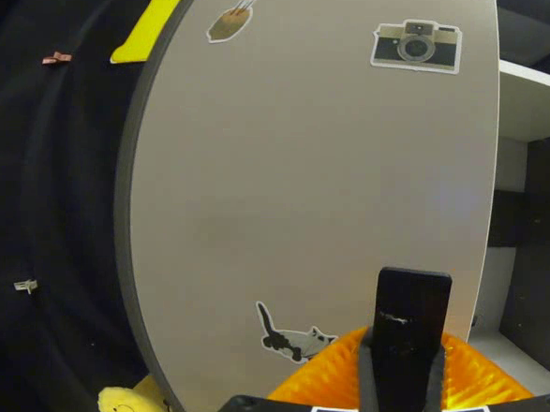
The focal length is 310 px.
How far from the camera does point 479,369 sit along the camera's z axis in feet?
0.259

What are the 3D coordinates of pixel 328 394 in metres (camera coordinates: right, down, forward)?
(0.011, 0.074, 0.085)

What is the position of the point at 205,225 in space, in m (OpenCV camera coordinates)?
(-0.048, 0.015, 0.202)

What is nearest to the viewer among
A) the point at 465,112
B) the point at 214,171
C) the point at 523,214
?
the point at 465,112

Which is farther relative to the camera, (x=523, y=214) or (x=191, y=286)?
(x=523, y=214)

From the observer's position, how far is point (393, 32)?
0.148 m

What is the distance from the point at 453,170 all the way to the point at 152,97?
230mm

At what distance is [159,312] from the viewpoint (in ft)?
0.755

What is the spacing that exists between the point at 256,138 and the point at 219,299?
0.407 ft

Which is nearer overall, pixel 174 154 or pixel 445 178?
pixel 445 178

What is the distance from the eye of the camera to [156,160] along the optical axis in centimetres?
21.8

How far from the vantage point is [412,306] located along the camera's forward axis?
4.75 inches

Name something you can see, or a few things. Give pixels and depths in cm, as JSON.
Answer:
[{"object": "cat sticker", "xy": [292, 340], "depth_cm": 18.4}]

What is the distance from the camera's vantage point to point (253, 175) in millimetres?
186

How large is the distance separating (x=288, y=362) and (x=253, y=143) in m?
0.169

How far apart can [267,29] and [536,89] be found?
0.873ft

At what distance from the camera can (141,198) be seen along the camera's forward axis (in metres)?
0.225

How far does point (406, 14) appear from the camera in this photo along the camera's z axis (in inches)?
5.68
